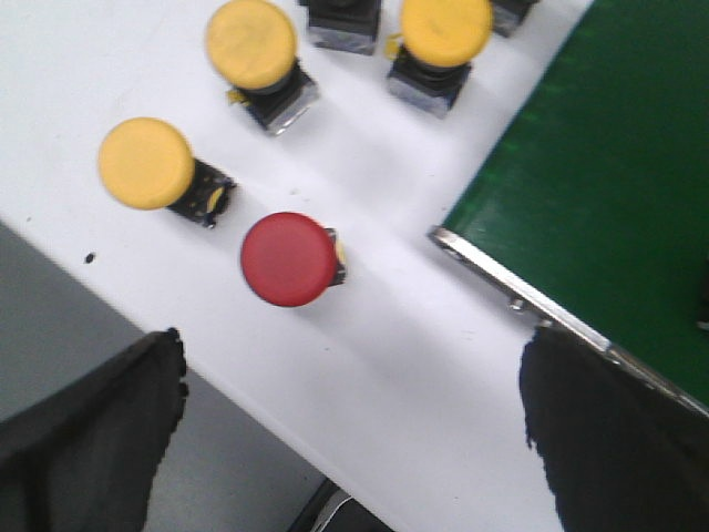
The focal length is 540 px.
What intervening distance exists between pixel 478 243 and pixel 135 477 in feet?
0.523

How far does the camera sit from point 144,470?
92 millimetres

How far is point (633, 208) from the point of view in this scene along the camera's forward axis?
0.219 metres

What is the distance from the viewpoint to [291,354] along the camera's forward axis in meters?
0.285

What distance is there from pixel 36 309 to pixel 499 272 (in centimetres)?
98.0

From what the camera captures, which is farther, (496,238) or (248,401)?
(248,401)

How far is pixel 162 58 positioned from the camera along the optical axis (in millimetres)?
301

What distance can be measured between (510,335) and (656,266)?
8.7 centimetres

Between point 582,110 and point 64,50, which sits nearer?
point 582,110

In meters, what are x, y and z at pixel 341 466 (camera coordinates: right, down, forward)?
(-0.007, 0.115, 0.279)

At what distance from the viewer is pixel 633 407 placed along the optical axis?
7.9cm

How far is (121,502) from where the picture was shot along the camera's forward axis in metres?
0.084

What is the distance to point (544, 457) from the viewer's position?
104 mm

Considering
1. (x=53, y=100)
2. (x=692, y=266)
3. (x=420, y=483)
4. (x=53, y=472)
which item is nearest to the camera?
(x=53, y=472)

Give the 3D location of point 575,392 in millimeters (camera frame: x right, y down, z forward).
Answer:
(38, 26, 94)

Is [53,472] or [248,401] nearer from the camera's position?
[53,472]

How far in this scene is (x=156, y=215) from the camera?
0.960 ft

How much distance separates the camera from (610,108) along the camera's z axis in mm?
223

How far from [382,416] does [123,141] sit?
0.180 metres

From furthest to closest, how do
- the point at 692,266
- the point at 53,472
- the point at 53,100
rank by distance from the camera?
1. the point at 53,100
2. the point at 692,266
3. the point at 53,472

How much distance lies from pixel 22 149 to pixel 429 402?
0.842 feet

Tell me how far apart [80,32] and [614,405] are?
0.323 metres

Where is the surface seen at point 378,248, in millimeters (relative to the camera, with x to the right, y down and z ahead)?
(12, 4, 289)
